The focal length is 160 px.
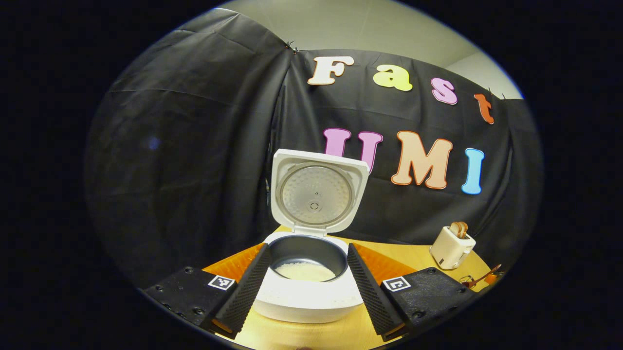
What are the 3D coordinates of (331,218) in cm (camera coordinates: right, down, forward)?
(5.4, 12.3, 40.7)

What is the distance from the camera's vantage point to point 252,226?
2.546ft

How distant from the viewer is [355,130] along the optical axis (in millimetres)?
733

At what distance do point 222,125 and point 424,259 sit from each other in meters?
1.103

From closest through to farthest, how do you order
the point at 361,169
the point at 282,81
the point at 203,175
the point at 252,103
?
the point at 361,169 < the point at 203,175 < the point at 252,103 < the point at 282,81

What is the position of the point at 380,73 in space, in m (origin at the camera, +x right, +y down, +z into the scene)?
(0.400, -0.689, 0.642)

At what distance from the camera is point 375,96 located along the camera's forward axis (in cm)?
67.2

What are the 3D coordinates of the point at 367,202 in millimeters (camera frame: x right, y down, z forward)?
(281, 139, 741)

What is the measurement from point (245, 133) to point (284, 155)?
453 mm

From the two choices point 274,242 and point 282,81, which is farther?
point 282,81

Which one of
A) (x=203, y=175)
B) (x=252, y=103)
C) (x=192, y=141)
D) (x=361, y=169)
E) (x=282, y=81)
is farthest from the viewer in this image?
(x=282, y=81)

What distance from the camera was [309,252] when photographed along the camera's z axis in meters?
0.401

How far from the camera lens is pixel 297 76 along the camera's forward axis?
2.583 ft

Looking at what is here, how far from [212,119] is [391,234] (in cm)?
102.4

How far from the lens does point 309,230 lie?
1.373 ft

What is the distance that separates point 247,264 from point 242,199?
685mm

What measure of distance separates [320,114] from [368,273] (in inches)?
33.27

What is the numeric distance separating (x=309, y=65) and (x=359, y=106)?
1.699 feet

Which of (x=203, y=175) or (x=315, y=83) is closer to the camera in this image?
(x=203, y=175)

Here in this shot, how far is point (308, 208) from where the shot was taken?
1.313ft

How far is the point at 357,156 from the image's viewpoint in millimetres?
736

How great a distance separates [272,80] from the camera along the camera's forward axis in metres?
0.706

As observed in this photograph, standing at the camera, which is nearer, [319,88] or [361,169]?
[361,169]
